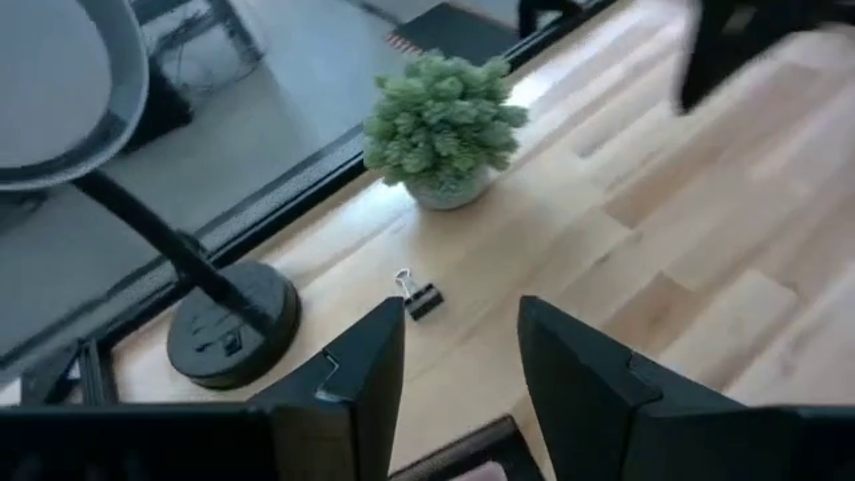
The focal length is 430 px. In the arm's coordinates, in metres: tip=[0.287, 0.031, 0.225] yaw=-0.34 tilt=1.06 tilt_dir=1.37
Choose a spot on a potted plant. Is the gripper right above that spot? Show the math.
Potted plant: pixel (441, 124)
Going straight down, the gripper lands: below the image
Offset right in the image ≈ -0.030 m
Offset up in the image ≈ 0.256 m
Image right, in the arm's axes = (cos(yaw), sin(yaw)) = (cos(-0.34), sin(-0.34)) = (0.943, -0.333)
Image up, in the arm's axes = (-sin(yaw), cos(yaw)) = (0.333, 0.943)
Move = offset right × image right + offset up × image up = -0.030 × (0.943, -0.333) + 0.256 × (0.333, 0.943) = (0.057, 0.251) m
Target = tip + move = (0.287, 0.031) + (0.057, 0.251) = (0.344, 0.282) m
Length of the move = √(0.057² + 0.251²) = 0.257 m
Lined up (within 0.02 m)? 0.257 ≥ 0.02, so no
